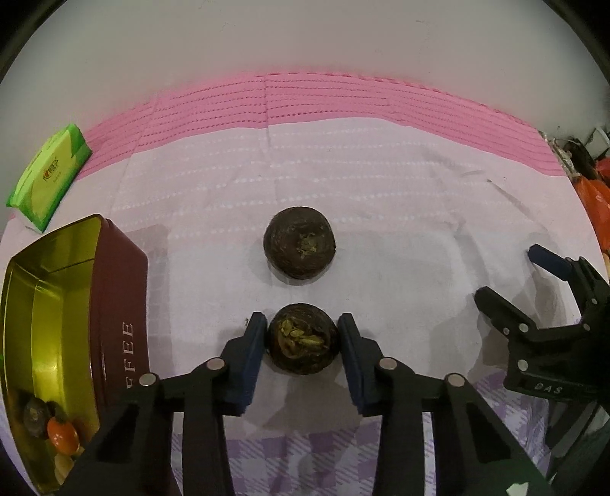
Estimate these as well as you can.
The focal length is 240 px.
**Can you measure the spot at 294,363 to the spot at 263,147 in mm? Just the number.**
166

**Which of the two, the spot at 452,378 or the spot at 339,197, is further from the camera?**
spot at 339,197

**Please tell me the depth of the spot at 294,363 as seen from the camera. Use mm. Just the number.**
100

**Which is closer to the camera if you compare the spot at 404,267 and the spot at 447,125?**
spot at 404,267

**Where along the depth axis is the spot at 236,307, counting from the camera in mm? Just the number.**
126

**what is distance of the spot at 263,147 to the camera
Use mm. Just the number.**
181

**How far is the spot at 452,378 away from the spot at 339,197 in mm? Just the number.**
131

